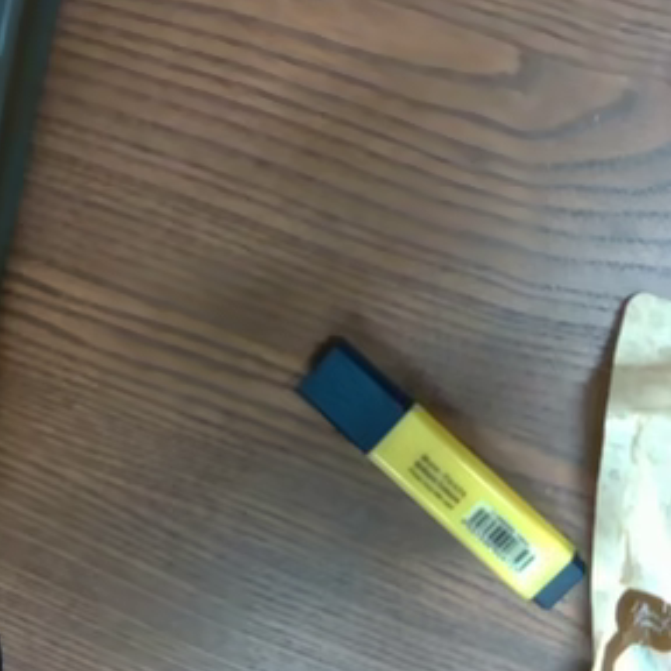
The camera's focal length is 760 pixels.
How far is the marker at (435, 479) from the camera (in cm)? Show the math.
Real size: about 2.6 cm
Opposite edges: (415, 502), (467, 445)
Apparent size = sqrt((467 - 415)^2 + (502 - 445)^2) = 77 px
Depth = focal length * real size / apparent size = 760 * 2.6 / 77 = 25.7 cm
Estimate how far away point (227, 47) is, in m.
0.256
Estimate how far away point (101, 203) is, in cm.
26.7
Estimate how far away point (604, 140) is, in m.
0.250
